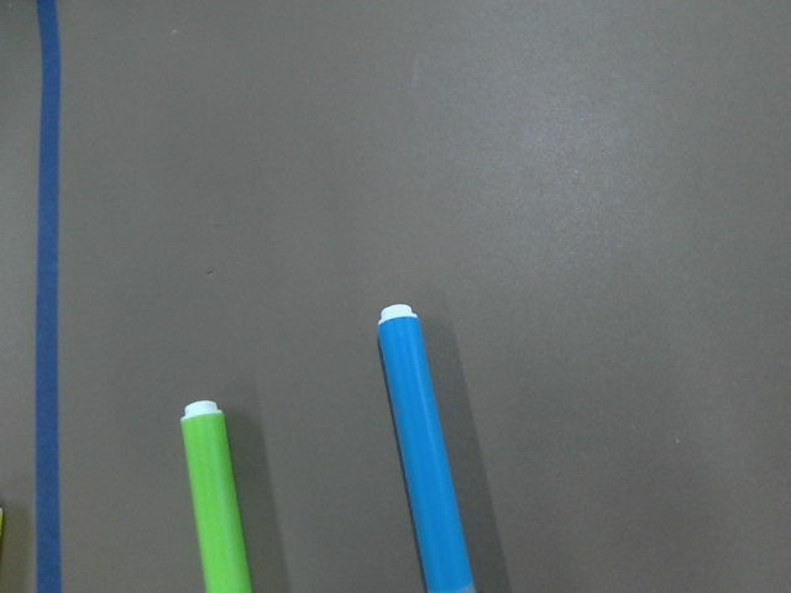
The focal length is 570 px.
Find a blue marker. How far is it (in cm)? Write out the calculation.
Location: (424, 456)
Edges: (402, 454), (443, 446)
Apparent span = sqrt((443 - 402)^2 + (454 - 446)^2) = 42 px
Actual span ≈ 1.5 cm
Distance = focal length * actual span / apparent span = 570 * 1.5 / 42 = 20.4 cm
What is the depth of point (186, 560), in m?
0.212
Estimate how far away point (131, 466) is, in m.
0.225
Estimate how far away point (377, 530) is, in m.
0.205
